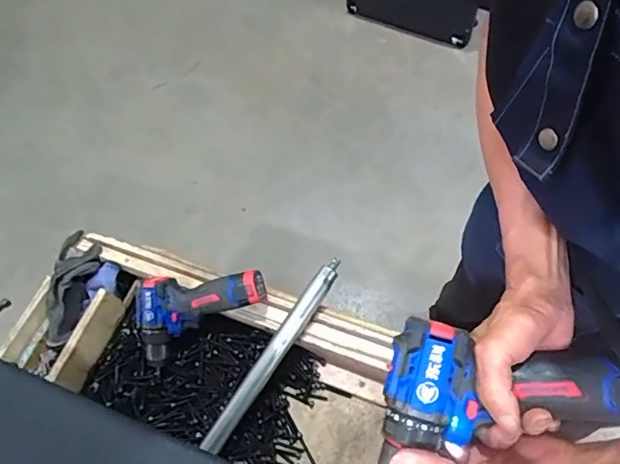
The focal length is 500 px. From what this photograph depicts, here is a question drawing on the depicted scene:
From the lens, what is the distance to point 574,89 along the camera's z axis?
28.3cm

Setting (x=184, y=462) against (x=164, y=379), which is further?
(x=164, y=379)

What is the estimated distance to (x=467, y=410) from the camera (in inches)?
15.26

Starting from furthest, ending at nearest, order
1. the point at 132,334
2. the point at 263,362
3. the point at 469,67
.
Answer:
the point at 469,67
the point at 132,334
the point at 263,362

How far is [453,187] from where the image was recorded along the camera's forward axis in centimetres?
155.9

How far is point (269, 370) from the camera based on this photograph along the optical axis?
0.752 m

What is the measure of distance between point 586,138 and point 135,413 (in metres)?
0.739

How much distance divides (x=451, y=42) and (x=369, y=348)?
4.834ft

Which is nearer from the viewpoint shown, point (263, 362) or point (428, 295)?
point (263, 362)

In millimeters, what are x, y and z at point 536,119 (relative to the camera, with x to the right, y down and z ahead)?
(149, -74, 322)

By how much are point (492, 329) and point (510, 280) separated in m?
0.046

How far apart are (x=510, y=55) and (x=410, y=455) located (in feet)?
0.957

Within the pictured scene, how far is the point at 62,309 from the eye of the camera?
86.1cm

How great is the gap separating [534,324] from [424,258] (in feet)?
3.469

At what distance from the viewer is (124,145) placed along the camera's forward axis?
1.696 meters

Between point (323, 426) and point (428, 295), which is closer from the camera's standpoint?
point (323, 426)

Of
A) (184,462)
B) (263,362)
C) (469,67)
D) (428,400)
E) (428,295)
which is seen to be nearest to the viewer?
(428,400)

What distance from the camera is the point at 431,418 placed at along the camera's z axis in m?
0.384

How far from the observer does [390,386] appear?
0.399 meters

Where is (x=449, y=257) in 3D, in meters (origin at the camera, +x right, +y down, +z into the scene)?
(0.400, 0.074, 1.416)

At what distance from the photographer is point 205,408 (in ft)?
2.609

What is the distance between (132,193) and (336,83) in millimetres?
800

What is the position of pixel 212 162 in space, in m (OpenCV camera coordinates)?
(-0.316, -0.228, 1.664)
